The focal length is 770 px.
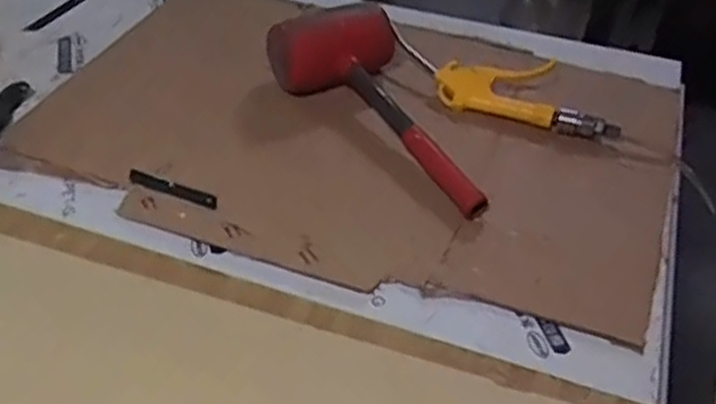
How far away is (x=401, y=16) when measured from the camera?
107.3 centimetres

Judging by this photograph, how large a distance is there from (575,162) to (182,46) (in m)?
0.487

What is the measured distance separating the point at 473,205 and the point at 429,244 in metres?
0.062

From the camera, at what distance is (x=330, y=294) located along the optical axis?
64.1cm

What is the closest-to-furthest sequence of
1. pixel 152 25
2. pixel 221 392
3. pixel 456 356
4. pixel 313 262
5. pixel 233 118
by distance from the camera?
pixel 221 392 < pixel 456 356 < pixel 313 262 < pixel 233 118 < pixel 152 25

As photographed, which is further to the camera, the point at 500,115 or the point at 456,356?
the point at 500,115

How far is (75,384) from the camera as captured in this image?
551 mm

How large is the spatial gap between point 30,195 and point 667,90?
73.5 cm

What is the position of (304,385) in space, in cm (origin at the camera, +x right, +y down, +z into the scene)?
(-3.8, 12.9, 54.5)

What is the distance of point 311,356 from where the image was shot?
1.860 ft

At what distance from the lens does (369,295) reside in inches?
25.49

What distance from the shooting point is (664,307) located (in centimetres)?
65.7

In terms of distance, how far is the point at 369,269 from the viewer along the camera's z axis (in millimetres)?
661

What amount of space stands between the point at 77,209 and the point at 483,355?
39.3 centimetres

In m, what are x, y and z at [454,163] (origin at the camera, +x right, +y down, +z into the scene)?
(0.092, -0.037, 0.737)

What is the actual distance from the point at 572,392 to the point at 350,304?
0.185 metres

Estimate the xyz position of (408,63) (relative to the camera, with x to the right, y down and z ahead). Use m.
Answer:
(0.059, -0.161, 0.899)

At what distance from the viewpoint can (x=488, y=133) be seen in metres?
0.783

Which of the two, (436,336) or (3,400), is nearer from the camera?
(3,400)

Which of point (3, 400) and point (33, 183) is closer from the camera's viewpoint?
point (3, 400)

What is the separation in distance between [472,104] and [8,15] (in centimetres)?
60.0

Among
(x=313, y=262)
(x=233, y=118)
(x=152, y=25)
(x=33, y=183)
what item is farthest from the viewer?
(x=152, y=25)

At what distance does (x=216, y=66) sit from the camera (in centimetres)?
90.8
